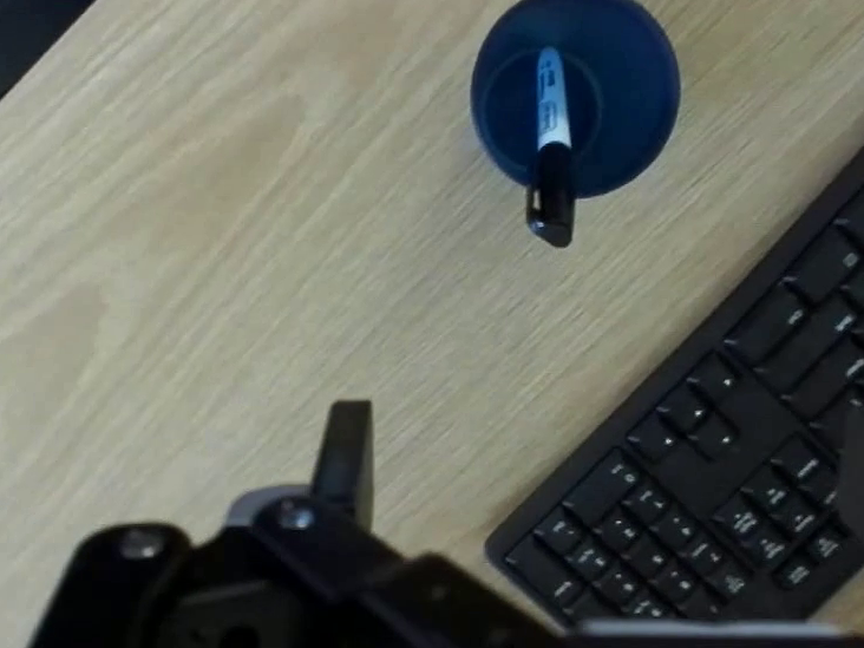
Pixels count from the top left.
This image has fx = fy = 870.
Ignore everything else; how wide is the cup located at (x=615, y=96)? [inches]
3.0 in
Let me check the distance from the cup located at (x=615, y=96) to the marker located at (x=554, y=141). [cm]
3.0 cm
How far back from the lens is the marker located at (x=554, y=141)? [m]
0.304 m
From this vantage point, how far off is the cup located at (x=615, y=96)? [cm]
31.1 cm
